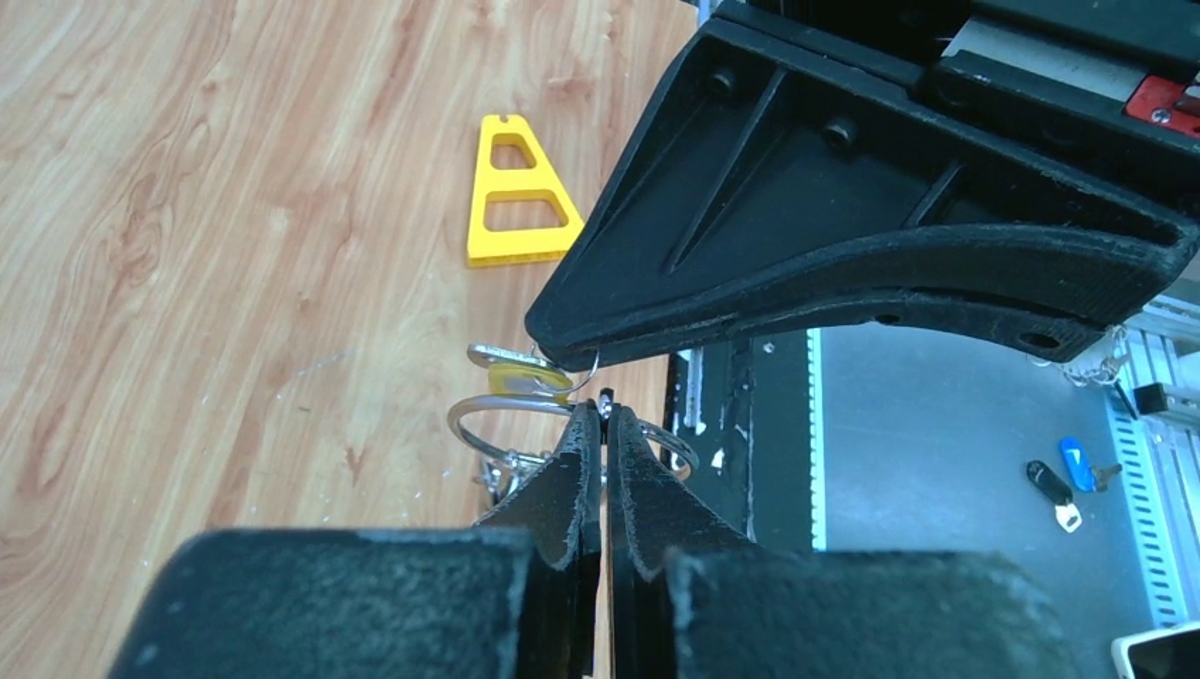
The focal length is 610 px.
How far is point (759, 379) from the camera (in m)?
0.491
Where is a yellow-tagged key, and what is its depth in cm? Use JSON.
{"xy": [514, 381], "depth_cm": 16.7}
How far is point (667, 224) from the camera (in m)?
0.139
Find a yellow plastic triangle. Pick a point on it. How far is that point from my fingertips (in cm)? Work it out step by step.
Where the fingertips would meet: pixel (605, 417), depth ≈ 14.9 cm
Yellow plastic triangle: pixel (531, 183), depth ≈ 47.6 cm
Forward = object depth − fingertip depth = 47.6 − 14.9 = 32.7 cm
Right of the fingertips ≈ -6.1 cm
Down from the fingertips ≈ -14.4 cm
Distance = √(forward² + right² + down²) = √(32.7² + (-6.1)² + (-14.4)²) = 36.2 cm
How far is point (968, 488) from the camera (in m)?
0.520
